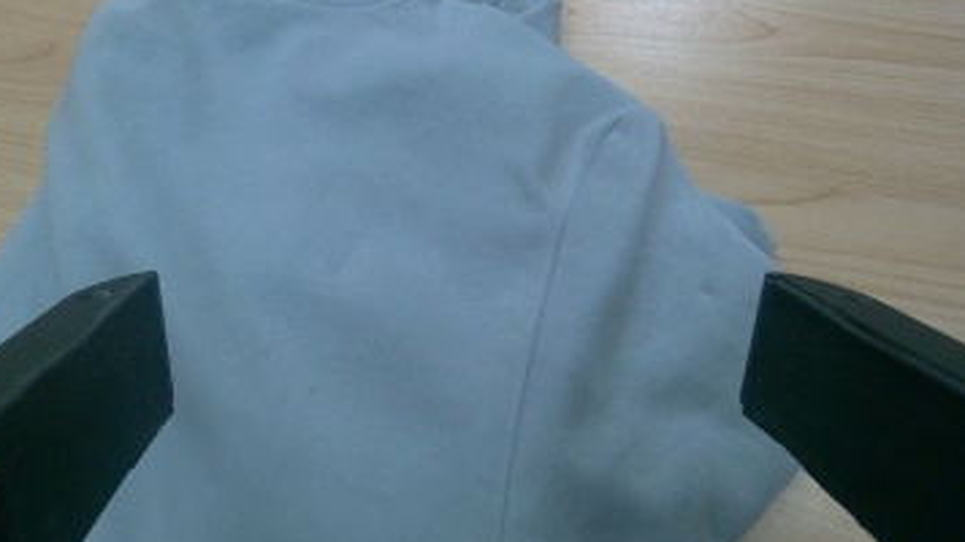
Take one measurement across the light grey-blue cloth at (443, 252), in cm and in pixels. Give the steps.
Real span ≈ 22.6 cm
Edges: (1, 252), (768, 252)
Apparent span = 768 - 1 = 767 px
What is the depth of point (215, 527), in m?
0.14
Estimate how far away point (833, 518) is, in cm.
13.7
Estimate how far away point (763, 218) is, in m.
0.17
